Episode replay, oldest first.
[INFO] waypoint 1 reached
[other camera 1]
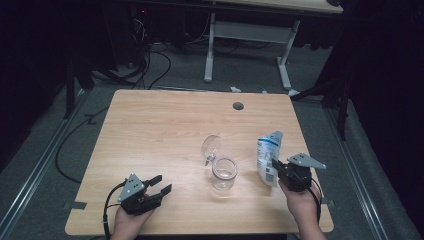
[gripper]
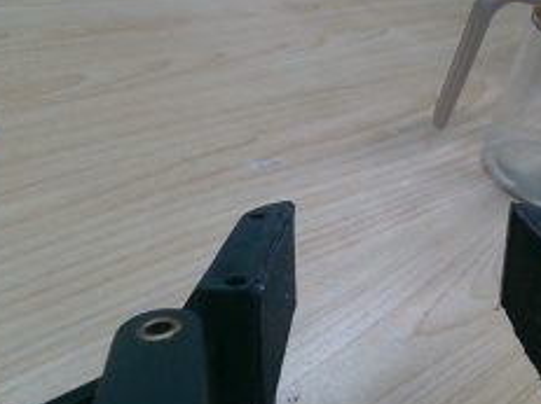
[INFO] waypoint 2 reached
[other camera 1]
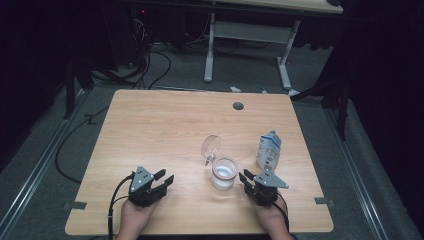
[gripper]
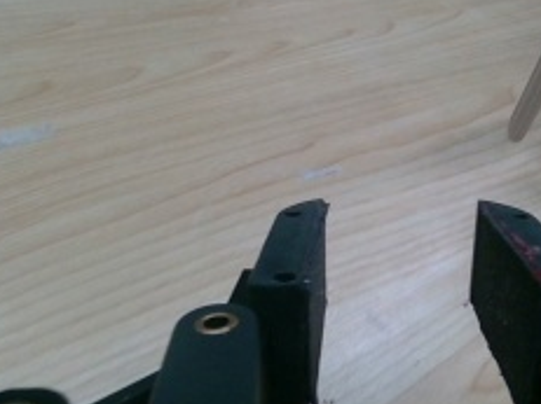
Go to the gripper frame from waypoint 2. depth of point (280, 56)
Maybe 29.4 cm.
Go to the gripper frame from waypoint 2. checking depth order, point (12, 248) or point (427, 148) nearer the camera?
It's point (12, 248).
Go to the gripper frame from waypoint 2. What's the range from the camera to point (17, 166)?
Approximately 21.9 cm.
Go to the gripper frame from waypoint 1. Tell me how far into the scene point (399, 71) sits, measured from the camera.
About 33.8 cm.
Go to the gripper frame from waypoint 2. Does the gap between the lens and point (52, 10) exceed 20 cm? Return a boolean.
True
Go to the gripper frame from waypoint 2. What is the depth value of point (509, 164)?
22.7 cm, roughly.
